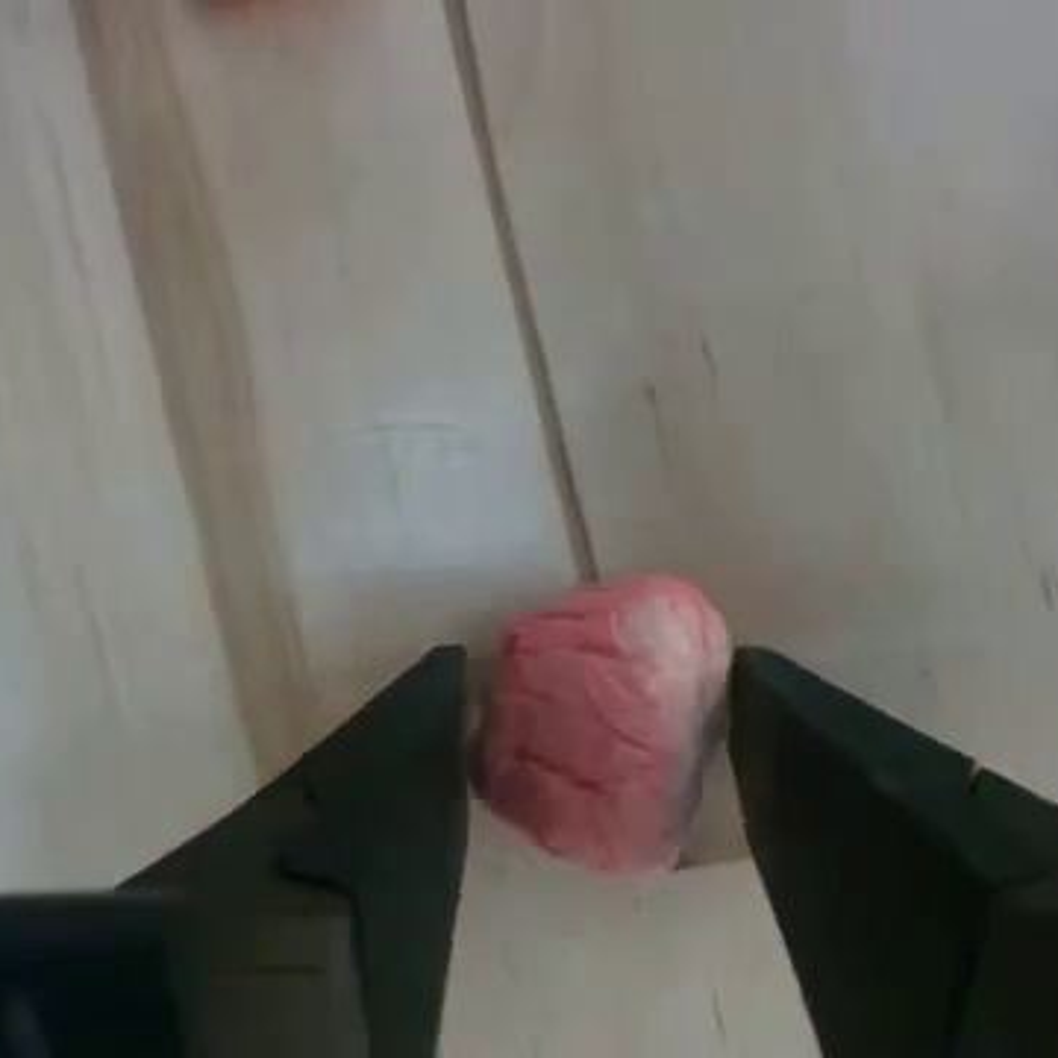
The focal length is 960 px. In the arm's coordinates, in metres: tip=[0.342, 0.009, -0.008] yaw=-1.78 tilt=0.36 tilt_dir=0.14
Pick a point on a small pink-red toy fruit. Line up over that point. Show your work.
Small pink-red toy fruit: pixel (601, 721)
Where the gripper would land: (628, 694)
Gap right in the image ≈ -0.002 m
Gap up in the image ≈ 0.000 m
Image right, in the arm's axes = (cos(yaw), sin(yaw)) = (cos(-1.78), sin(-1.78)) = (-0.208, -0.978)
Image up, in the arm's axes = (-sin(yaw), cos(yaw)) = (0.978, -0.208)
Move = gap right * image right + gap up * image up = -0.002 * (-0.208, -0.978) + 0.000 * (0.978, -0.208) = (0.000, 0.002) m
New position = tip + move = (0.342, 0.009) + (0.000, 0.002) = (0.342, 0.011) m
Distance to move = sqrt(0.000^2 + 0.002^2) = 0.002 m
Already lined up (within 0.02 m)? 0.002 < 0.02, so yes
